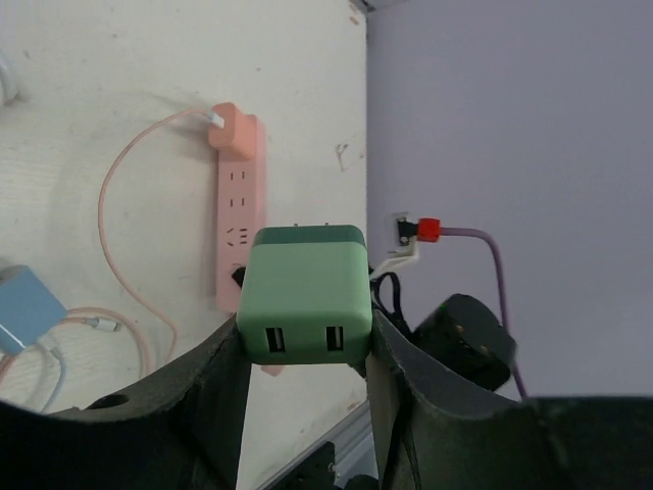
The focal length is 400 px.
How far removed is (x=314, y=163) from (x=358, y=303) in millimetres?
483

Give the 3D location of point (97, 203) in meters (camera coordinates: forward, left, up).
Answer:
(0.318, 0.190, 0.036)

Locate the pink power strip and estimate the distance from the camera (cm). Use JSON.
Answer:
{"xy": [241, 204], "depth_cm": 40.3}

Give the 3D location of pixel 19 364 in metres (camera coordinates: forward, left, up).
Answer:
(0.275, 0.219, -0.081)

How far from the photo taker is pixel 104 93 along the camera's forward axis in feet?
1.050

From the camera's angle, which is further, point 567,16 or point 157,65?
point 567,16

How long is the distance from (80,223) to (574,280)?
65.8 cm

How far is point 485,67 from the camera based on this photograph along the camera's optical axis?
0.673 meters

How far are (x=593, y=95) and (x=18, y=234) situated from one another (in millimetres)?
728

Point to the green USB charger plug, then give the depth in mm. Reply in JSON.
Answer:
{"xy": [306, 281], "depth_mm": 127}

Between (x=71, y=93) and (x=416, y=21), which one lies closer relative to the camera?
(x=71, y=93)

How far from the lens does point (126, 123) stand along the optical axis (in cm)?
33.7

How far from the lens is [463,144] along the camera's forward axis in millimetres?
696

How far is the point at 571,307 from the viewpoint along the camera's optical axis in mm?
620

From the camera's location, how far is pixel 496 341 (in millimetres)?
290

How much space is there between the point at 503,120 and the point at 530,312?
32.2cm

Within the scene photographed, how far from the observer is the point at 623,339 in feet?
1.924

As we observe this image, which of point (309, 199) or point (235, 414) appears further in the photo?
point (309, 199)

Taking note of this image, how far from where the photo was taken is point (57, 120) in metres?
0.292
